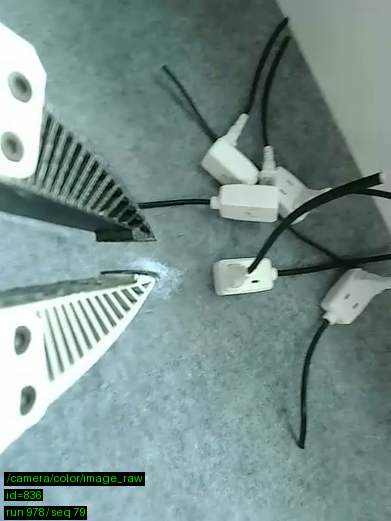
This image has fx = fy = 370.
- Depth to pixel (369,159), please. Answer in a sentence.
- Pixel (369,159) sits about 370 mm away.
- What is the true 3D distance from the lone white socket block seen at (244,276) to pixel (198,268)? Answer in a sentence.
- They're about 42 mm apart.
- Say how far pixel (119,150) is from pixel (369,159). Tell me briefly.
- Roughly 246 mm in a straight line.
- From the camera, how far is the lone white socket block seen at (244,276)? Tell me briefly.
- Roughly 304 mm.
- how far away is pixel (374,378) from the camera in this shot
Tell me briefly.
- 353 mm, roughly.
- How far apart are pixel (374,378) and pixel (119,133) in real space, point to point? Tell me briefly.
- roughly 326 mm
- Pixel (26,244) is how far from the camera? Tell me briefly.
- About 292 mm from the camera.
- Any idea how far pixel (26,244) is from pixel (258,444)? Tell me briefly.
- Around 254 mm, point to point.
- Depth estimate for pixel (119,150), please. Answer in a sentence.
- It's about 317 mm away.
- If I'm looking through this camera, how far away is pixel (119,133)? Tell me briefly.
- About 319 mm from the camera.
